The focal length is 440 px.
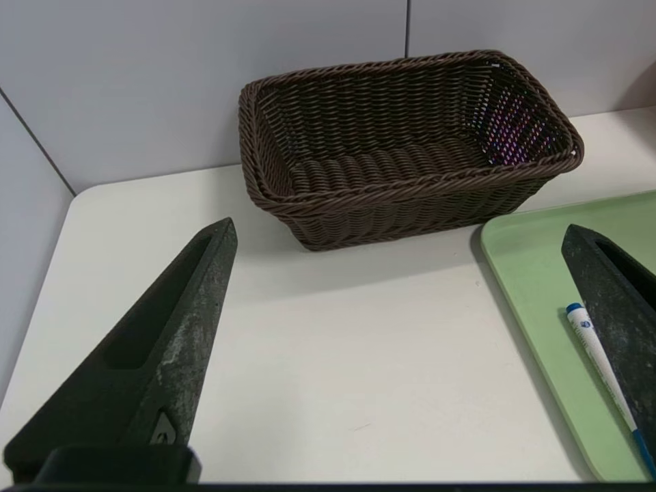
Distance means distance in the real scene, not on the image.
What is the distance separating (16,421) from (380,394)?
285 millimetres

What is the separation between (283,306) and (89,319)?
0.18 m

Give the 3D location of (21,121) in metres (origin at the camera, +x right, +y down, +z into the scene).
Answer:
(-0.314, -0.128, 0.478)

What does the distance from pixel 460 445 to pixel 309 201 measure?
8.40 inches

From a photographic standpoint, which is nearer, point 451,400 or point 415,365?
point 451,400

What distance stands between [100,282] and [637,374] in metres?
0.46

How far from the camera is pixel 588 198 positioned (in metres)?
0.46

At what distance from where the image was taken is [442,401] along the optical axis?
0.33 m

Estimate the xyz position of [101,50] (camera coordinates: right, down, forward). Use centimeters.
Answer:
(-21.3, -18.4, 43.3)

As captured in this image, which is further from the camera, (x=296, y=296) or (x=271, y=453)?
(x=296, y=296)

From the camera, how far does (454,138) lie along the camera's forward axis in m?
0.53

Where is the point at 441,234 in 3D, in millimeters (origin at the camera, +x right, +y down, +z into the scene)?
(117, -11, 445)

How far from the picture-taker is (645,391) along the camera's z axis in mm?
84

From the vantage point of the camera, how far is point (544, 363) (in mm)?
329

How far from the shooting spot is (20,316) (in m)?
0.42

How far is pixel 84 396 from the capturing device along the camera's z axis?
0.07m

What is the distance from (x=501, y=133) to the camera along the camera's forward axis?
0.48 meters

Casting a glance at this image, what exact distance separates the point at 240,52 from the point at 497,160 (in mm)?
298

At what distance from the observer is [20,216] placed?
44.6 cm

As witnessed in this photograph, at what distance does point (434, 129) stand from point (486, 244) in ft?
0.57

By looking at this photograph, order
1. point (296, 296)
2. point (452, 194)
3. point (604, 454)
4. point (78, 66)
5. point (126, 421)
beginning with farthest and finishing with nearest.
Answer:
point (78, 66)
point (296, 296)
point (452, 194)
point (604, 454)
point (126, 421)

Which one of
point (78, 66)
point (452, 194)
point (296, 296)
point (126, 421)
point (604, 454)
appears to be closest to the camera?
point (126, 421)

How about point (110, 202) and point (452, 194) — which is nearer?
point (452, 194)
